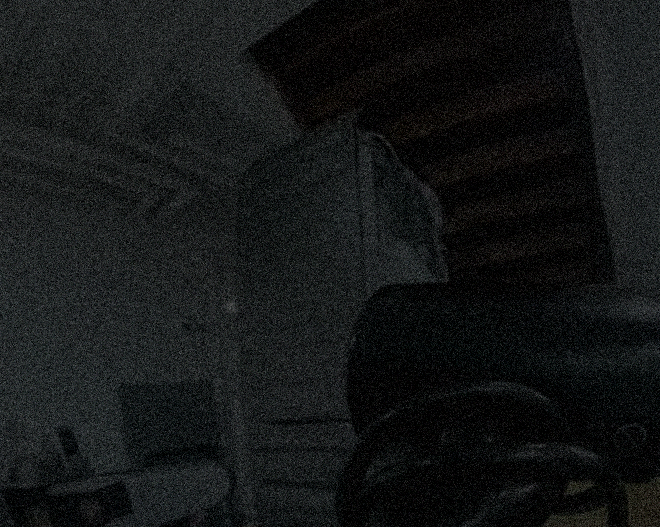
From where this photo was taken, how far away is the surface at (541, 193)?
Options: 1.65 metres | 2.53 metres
1.65 metres
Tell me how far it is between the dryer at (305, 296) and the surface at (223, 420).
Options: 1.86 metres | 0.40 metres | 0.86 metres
1.86 metres
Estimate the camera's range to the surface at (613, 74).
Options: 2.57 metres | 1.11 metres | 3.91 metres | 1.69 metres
1.11 metres
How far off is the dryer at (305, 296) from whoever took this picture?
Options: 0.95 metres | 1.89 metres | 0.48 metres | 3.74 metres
0.95 metres
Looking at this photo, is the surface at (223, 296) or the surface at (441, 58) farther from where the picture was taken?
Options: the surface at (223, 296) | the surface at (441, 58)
the surface at (223, 296)
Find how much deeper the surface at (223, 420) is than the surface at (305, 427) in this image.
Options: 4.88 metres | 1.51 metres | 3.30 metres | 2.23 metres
1.51 metres
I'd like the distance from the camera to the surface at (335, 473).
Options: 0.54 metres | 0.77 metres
0.77 metres
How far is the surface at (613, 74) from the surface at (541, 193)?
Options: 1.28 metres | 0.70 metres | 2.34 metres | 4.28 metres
0.70 metres
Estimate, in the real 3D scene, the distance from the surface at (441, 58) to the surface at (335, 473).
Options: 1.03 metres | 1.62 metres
1.62 metres
